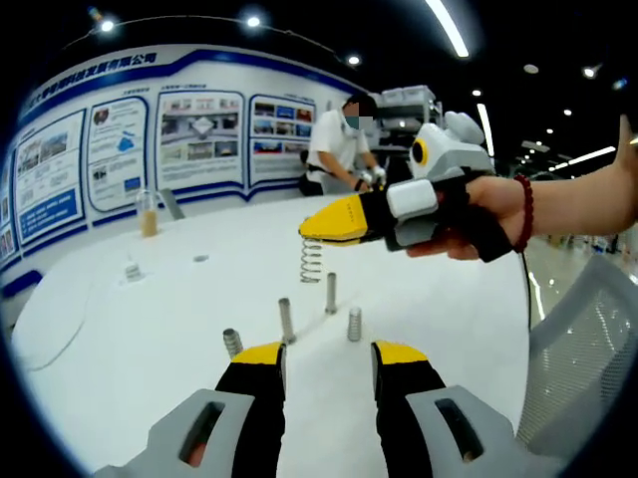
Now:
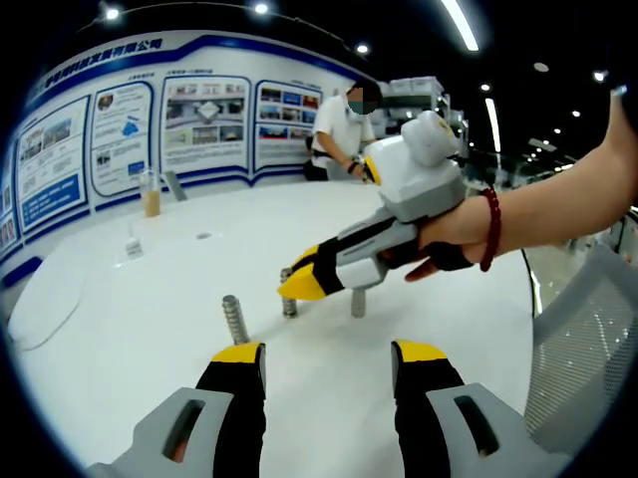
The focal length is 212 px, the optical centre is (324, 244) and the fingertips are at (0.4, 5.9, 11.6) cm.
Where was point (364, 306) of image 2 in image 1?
[360, 328]
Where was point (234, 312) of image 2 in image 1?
[234, 344]
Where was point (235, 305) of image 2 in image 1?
[235, 338]
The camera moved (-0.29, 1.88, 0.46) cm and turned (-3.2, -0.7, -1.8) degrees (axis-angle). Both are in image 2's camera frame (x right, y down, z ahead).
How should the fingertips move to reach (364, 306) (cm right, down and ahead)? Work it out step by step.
Match in image 1: (360, 328)
Lens distortion: too large to triangulate
Estimated depth ≈ 23.4 cm
Right of the camera ≈ 4.6 cm
Down from the camera ≈ 7.2 cm
Offset = (right, down, depth) - fingertips = (4.6, 7.2, 23.4) - (0.4, 5.9, 11.6) = (4.2, 1.3, 11.8) cm
Between the fingers? no
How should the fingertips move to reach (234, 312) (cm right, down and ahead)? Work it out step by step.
Match in image 1: (234, 344)
Lens distortion: too large to triangulate
Estimated depth ≈ 16.0 cm
Right of the camera ≈ -7.5 cm
Down from the camera ≈ 5.7 cm
Offset = (right, down, depth) - fingertips = (-7.5, 5.7, 16.0) - (0.4, 5.9, 11.6) = (-7.9, -0.2, 4.4) cm
Between the fingers? no
